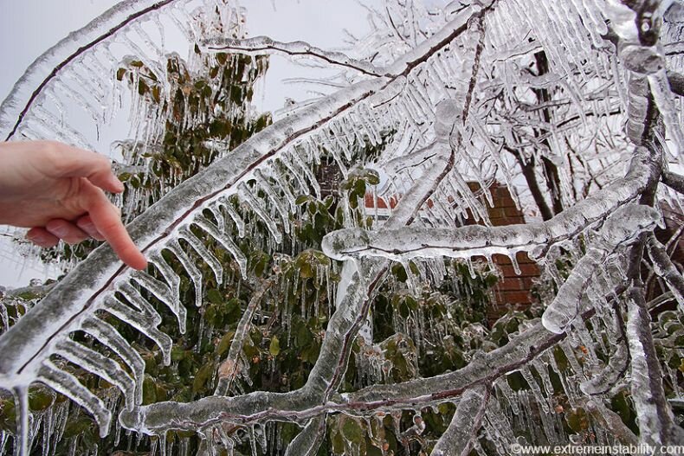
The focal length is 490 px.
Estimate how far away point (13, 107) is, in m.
0.449
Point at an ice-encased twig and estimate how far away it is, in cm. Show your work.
Pixel: (491, 234)
Edge pixels: (330, 255), (642, 190)
Apparent span = √((642 − 330)² + (255 − 190)²) = 319 px
Physical span ≈ 26.5 cm
Depth = focal length × physical span ÷ apparent span = 490 × 26.5 ÷ 319 = 40.7 cm
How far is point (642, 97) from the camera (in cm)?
43.7
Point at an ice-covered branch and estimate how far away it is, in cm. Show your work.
Pixel: (354, 400)
Edge pixels: (125, 424), (593, 313)
Apparent span = √((593 − 125)² + (424 − 313)²) = 481 px
Physical span ≈ 45.2 cm
Depth = focal length × physical span ÷ apparent span = 490 × 45.2 ÷ 481 = 46.0 cm
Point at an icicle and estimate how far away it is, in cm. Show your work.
Pixel: (118, 349)
Edge pixels: (92, 317), (142, 398)
Apparent span = √((142 − 92)² + (398 − 317)²) = 95 px
Physical span ≈ 6.8 cm
Depth = focal length × physical span ÷ apparent span = 490 × 6.8 ÷ 95 = 35.1 cm
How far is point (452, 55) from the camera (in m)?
0.511
